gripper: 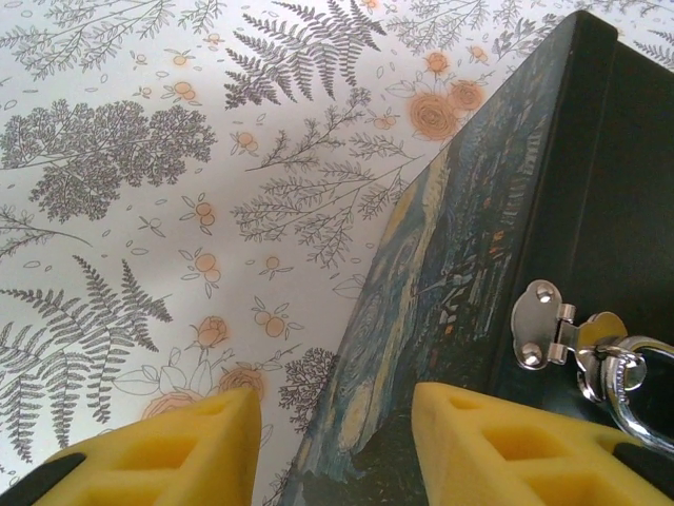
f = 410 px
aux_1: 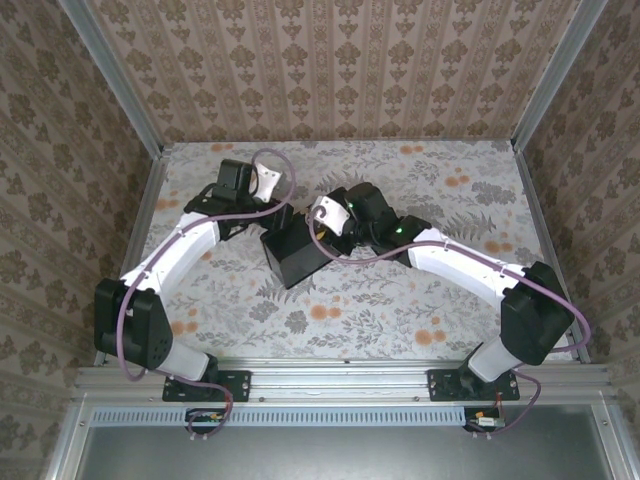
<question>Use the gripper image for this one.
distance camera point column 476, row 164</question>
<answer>About 17 centimeters from the camera.</answer>
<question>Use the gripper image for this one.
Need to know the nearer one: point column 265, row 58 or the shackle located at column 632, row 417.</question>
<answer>Going with the shackle located at column 632, row 417.</answer>
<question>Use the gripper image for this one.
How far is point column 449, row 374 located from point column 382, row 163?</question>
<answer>I'd say 22 centimeters.</answer>
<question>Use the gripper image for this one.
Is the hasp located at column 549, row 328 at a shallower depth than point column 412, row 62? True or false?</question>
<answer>true</answer>
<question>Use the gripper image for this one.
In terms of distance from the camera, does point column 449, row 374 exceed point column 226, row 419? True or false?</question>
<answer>true</answer>
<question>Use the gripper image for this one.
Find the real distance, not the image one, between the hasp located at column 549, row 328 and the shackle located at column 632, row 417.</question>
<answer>That's roughly 3 centimeters.</answer>
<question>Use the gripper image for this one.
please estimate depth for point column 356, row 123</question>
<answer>About 32 centimeters from the camera.</answer>
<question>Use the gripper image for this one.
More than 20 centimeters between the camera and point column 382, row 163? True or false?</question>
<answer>true</answer>
